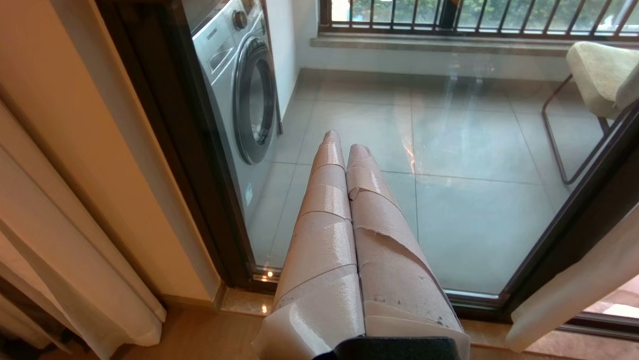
> does pixel 474,283 sit closer to the lens than pixel 103,48 does
Write 1 for yes and 0 for no.
0
> which is deeper pixel 489,183 or pixel 491,350
Use a full sentence.
Of the two, pixel 489,183 and pixel 491,350, the farther is pixel 491,350.
> Depth to pixel 212,234, please. Round it. Use a full sentence.
The z-distance from the camera to pixel 212,234 is 98 cm.
> Depth order question: does pixel 473,314 come after pixel 511,240 going away from the camera? Write 1 for yes and 0 for no.
1
> Give the 3D distance separating pixel 212,234 and pixel 511,240. Round it. Use a full sentence.
Pixel 212,234 and pixel 511,240 sit about 82 cm from each other.
> Could you tell me how far apart pixel 103,48 and pixel 489,183 really are? Round it. Use a full sentence.
Measured in 3D, the distance from pixel 103,48 to pixel 489,183 is 79 cm.
> What is the distance between pixel 474,283 and pixel 491,350, measured point to point? Round it. Use a full sentence.
The distance of pixel 474,283 from pixel 491,350 is about 22 cm.
